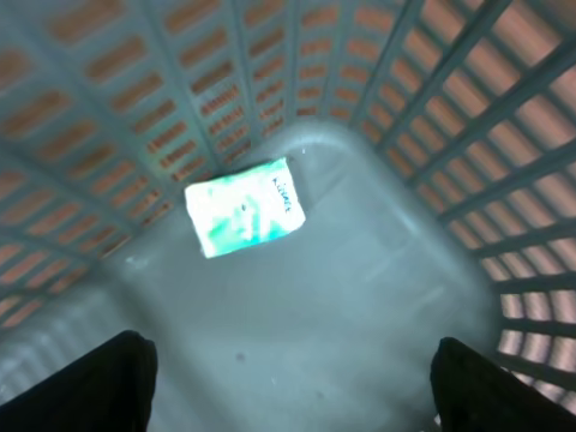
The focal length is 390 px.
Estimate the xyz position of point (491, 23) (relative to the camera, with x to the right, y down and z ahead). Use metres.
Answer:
(0.088, -0.084, 0.167)

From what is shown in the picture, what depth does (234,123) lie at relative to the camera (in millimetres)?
251

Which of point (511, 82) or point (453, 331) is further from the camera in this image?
point (453, 331)

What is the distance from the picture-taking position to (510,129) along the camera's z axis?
0.633ft

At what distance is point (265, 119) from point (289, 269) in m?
0.111

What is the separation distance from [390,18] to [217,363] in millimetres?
248

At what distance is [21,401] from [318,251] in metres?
0.246

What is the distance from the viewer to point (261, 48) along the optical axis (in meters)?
0.207

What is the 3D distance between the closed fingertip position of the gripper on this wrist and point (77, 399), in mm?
46

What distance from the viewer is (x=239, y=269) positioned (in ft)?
0.965

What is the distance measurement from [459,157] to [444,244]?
0.274 feet

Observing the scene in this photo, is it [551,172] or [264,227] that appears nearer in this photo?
[551,172]

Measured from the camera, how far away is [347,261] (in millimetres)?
297

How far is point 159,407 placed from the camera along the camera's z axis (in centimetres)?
27.5

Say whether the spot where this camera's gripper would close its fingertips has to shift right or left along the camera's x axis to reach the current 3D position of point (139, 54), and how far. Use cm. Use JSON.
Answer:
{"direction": "left", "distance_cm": 6.0}

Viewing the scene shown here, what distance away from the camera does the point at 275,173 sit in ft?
0.922

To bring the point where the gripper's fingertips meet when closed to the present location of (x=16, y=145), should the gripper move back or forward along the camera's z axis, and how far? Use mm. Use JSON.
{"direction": "forward", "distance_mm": 58}

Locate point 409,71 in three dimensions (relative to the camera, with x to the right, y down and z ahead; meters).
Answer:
(0.070, -0.083, 0.224)

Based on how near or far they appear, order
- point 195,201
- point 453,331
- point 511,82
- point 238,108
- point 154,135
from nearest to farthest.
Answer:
point 511,82, point 154,135, point 238,108, point 195,201, point 453,331

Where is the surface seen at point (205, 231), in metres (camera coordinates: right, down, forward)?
(-0.056, 0.010, 0.266)

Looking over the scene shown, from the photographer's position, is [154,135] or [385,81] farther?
[385,81]

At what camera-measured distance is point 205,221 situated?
0.873 ft

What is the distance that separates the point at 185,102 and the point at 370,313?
19.5 cm

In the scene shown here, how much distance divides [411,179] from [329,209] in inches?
2.56

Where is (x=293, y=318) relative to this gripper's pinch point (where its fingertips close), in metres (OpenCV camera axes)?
(0.004, 0.042, 0.193)

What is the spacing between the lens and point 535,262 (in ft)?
0.771

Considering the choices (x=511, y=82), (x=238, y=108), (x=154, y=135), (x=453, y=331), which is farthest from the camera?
(x=453, y=331)
